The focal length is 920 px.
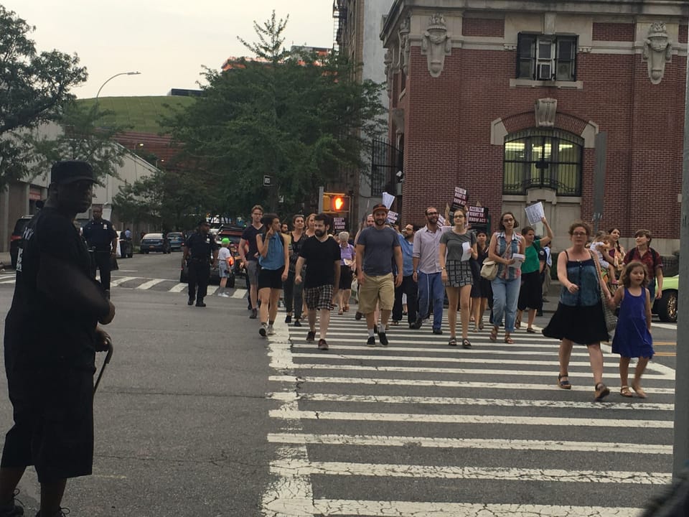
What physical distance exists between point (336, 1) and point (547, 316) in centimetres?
4821

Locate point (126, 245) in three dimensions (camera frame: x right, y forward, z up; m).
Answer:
(-12.53, 52.84, 0.76)

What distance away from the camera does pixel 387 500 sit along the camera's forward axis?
5.39m

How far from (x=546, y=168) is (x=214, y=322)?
707 inches

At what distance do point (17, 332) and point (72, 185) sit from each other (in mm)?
766

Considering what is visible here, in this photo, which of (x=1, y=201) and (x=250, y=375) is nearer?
(x=250, y=375)

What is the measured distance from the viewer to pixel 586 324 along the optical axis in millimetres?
9234

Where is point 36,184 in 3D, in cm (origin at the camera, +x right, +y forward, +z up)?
(-2051, 6128, 495)

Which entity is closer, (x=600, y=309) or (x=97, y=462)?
(x=97, y=462)

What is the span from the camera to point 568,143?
100 feet

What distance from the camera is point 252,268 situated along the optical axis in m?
16.1

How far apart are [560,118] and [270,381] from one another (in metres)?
23.0

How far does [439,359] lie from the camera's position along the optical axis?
37.9ft

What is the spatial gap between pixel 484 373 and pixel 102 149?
173 feet

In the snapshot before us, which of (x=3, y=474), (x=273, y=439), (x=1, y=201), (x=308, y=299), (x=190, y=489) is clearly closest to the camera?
(x=3, y=474)

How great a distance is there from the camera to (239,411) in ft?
25.5

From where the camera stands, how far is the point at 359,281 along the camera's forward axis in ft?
40.8

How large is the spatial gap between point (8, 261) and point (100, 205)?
84.1ft

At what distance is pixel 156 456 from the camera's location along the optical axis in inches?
244

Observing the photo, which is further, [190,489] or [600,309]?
[600,309]

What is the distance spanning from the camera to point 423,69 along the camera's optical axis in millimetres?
29984

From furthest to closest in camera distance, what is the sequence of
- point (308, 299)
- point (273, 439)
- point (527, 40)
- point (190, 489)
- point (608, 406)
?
point (527, 40)
point (308, 299)
point (608, 406)
point (273, 439)
point (190, 489)

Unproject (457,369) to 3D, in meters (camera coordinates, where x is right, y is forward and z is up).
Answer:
(1.32, 10.70, -1.29)
